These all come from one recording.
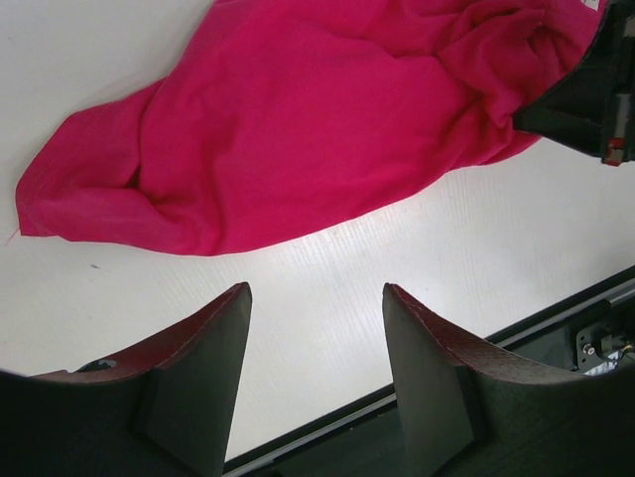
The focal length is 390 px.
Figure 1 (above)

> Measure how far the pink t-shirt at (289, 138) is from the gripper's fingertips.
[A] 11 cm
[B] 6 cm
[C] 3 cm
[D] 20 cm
D
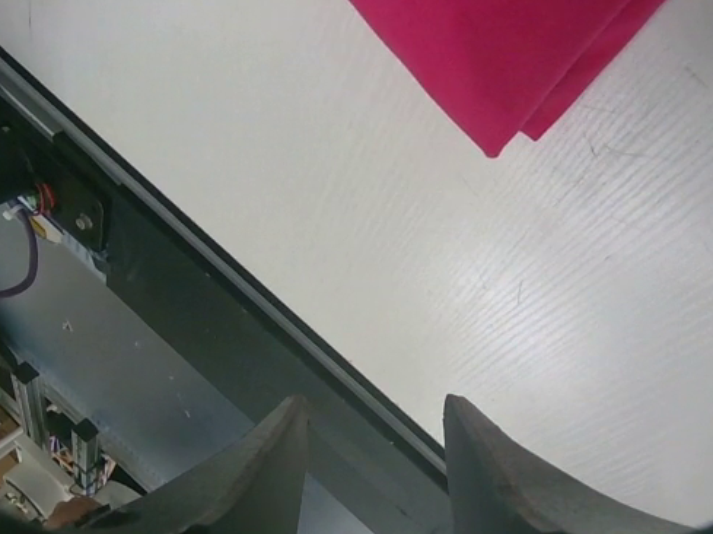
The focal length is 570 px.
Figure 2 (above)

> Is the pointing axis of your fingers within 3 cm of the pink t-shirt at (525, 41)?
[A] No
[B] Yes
A
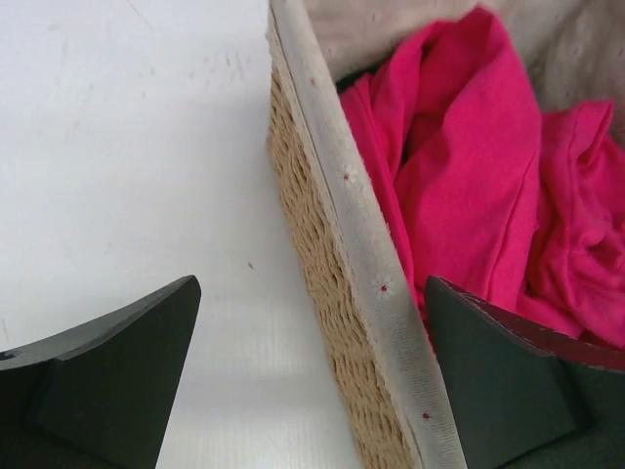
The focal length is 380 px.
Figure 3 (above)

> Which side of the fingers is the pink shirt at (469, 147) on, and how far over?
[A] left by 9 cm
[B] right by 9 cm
B
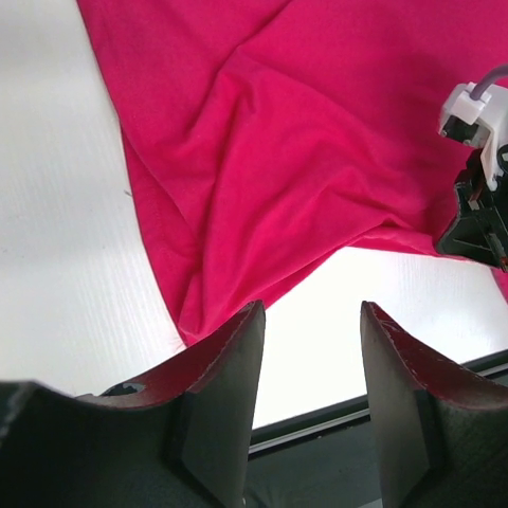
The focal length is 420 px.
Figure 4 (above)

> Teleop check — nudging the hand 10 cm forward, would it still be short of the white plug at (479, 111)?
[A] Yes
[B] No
A
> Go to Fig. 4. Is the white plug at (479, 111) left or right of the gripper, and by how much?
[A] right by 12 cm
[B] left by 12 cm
A
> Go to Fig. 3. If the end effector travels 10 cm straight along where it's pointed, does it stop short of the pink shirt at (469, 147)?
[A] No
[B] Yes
A
